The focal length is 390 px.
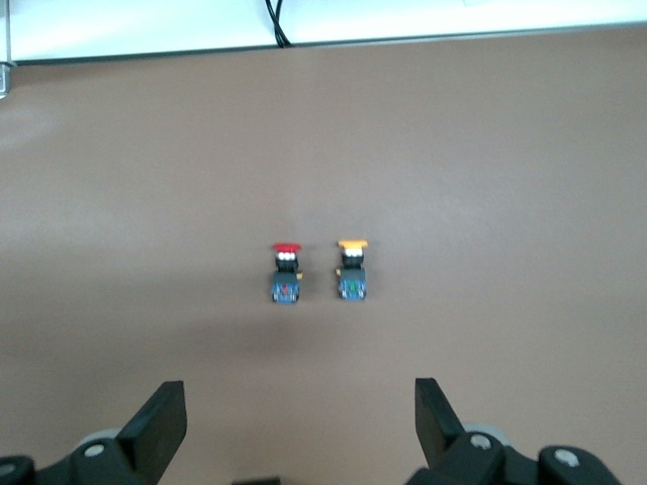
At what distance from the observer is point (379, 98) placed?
529 mm

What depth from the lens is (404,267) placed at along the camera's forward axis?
52.8 centimetres

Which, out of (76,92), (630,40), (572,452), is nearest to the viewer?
(572,452)

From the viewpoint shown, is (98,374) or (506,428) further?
(98,374)

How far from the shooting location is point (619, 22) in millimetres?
507

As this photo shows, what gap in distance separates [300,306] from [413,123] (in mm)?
292

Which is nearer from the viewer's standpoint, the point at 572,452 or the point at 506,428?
the point at 572,452

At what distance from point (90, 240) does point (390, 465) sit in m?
0.525

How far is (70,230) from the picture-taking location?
0.558 meters

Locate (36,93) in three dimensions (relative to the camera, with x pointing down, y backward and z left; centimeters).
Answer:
(-21.9, -56.2, 41.9)

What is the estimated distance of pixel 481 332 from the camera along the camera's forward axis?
0.521m

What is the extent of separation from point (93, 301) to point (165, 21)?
411 millimetres

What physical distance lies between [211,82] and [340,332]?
0.391 metres

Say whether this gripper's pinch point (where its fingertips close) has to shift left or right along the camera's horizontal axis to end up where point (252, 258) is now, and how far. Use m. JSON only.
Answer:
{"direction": "left", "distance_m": 0.091}

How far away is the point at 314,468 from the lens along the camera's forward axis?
0.535 m

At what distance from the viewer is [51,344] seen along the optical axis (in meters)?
0.559

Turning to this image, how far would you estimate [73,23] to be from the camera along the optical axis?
0.556 meters

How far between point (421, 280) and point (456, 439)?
16.76 inches

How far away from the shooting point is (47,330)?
22.05 inches

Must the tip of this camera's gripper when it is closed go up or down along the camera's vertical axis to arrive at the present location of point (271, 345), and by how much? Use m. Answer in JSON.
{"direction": "down", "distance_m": 0.080}

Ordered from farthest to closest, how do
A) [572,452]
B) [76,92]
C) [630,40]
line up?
[76,92] → [630,40] → [572,452]

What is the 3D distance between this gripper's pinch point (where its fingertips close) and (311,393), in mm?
399

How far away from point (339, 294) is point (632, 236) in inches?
15.44

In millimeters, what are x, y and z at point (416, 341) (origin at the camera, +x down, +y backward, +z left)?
(131, -527, -121)

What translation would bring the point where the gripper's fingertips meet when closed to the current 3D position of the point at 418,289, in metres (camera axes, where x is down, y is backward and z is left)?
(0.001, -0.363, -0.135)

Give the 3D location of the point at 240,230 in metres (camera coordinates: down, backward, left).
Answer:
(-0.018, -0.543, 0.119)
